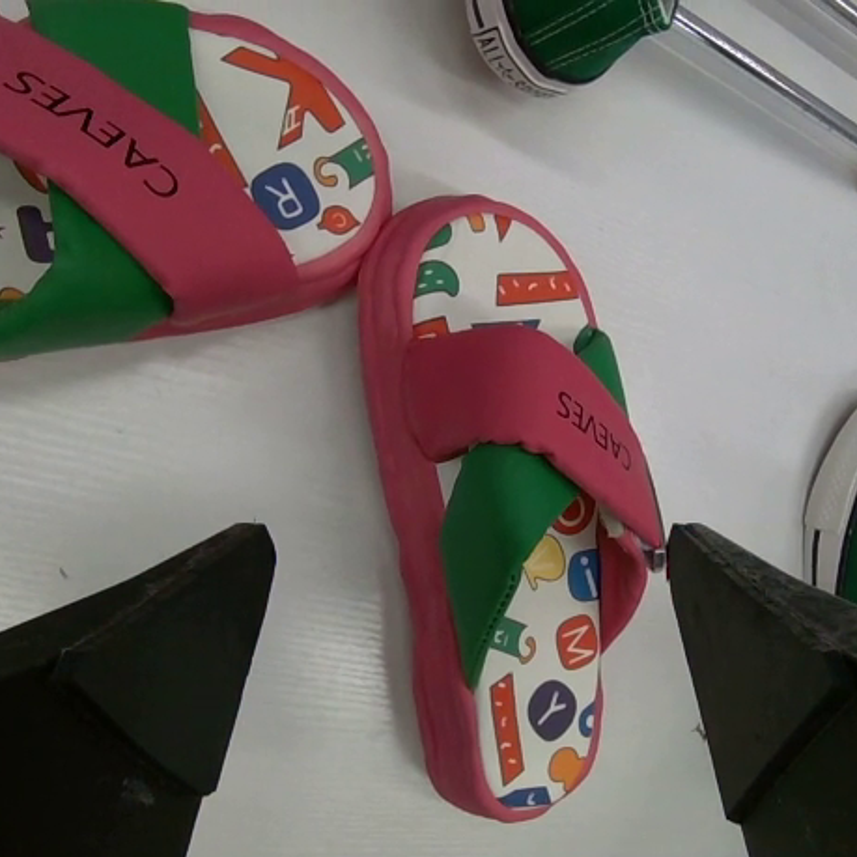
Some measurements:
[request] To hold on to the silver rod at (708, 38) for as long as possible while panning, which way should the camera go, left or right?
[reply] Right.
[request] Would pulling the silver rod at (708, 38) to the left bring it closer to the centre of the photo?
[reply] Yes.
